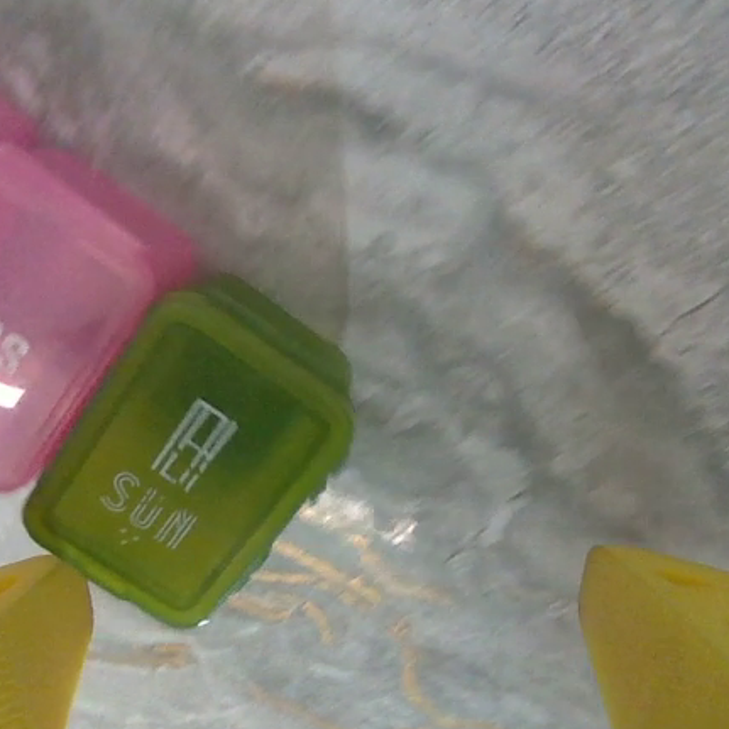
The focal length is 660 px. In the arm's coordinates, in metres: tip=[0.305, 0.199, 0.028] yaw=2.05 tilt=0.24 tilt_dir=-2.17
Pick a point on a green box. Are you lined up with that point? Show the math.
Green box: at (219, 425)
Going straight down, the gripper lands at: (345, 527)
Offset right in the picture ≈ -0.013 m
Offset up in the picture ≈ 0.028 m
Picture right, in the arm's axes = (cos(yaw), sin(yaw)) = (cos(2.05), sin(2.05)) = (-0.461, 0.887)
Picture up, in the arm's axes = (-sin(yaw), cos(yaw)) = (-0.887, -0.461)
Move = offset right * picture right + offset up * picture up = -0.013 * (-0.461, 0.887) + 0.028 * (-0.887, -0.461) = (-0.019, -0.024) m
New position = tip + move = (0.305, 0.199) + (-0.019, -0.024) = (0.286, 0.175) m
Distance to move = sqrt((-0.019)^2 + (-0.024)^2) = 0.031 m
Lined up (within 0.02 m)? 0.031 >= 0.02, so no
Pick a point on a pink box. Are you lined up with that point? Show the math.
Pink box: at (24, 268)
Going straight down, the gripper lands at: (345, 527)
Offset right in the picture ≈ -0.034 m
Offset up in the picture ≈ 0.047 m
Picture right, in the arm's axes = (cos(yaw), sin(yaw)) = (cos(2.05), sin(2.05)) = (-0.461, 0.887)
Picture up, in the arm's axes = (-sin(yaw), cos(yaw)) = (-0.887, -0.461)
Move = offset right * picture right + offset up * picture up = -0.034 * (-0.461, 0.887) + 0.047 * (-0.887, -0.461) = (-0.026, -0.052) m
New position = tip + move = (0.305, 0.199) + (-0.026, -0.052) = (0.279, 0.147) m
Distance to move = sqrt((-0.026)^2 + (-0.052)^2) = 0.058 m
Lined up (within 0.02 m)? 0.058 >= 0.02, so no
